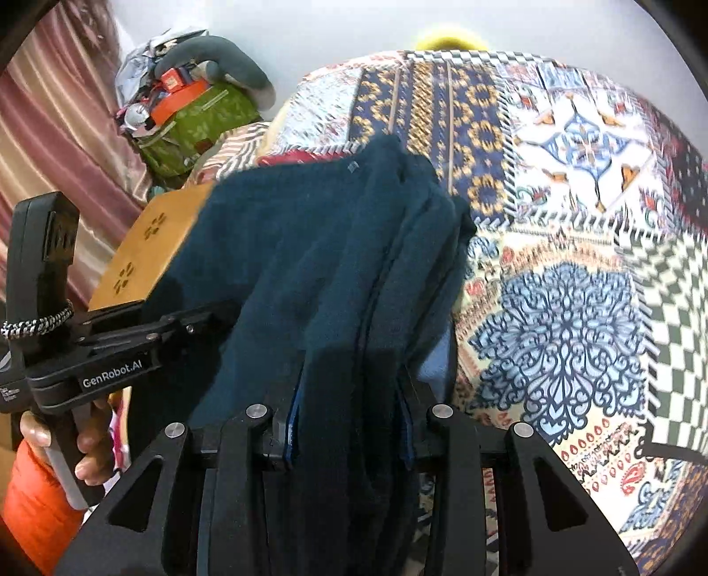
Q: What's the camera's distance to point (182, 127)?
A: 0.865 metres.
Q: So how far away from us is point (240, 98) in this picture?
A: 1.043 metres.
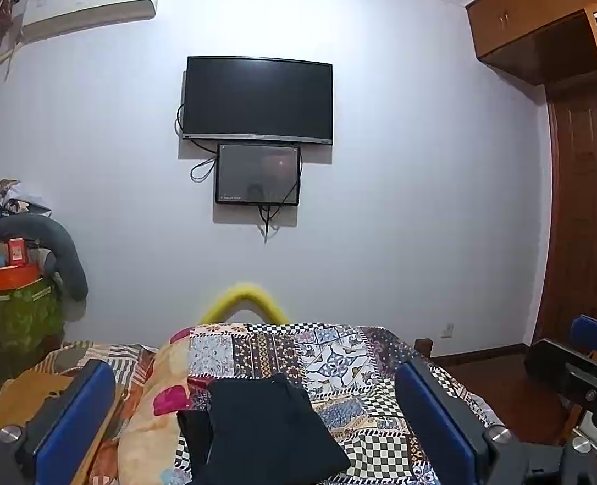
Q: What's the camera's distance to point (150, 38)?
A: 1.443 metres.
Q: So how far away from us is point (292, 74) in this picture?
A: 1.537 metres.
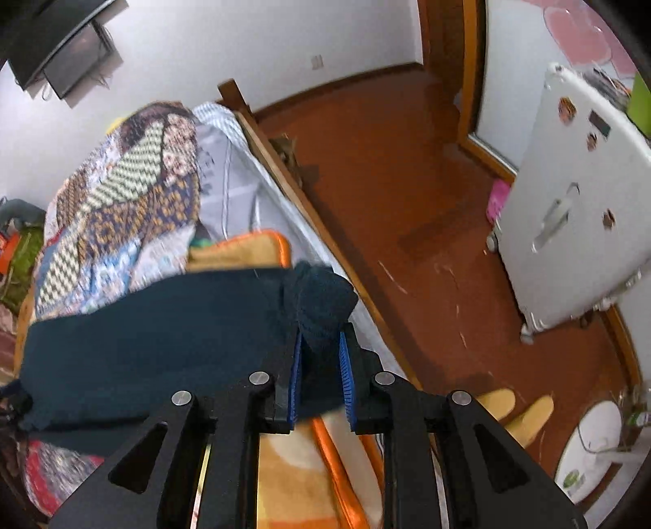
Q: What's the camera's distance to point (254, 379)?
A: 0.074 metres.
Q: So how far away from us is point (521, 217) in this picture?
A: 0.475 metres.
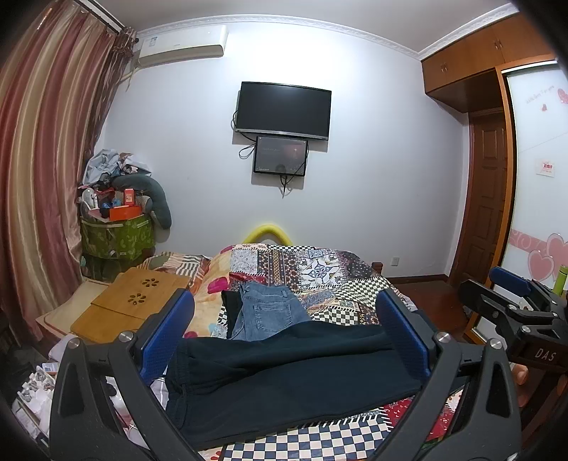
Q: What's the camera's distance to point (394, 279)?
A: 2.018 metres.
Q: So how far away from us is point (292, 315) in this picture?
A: 0.631 metres.
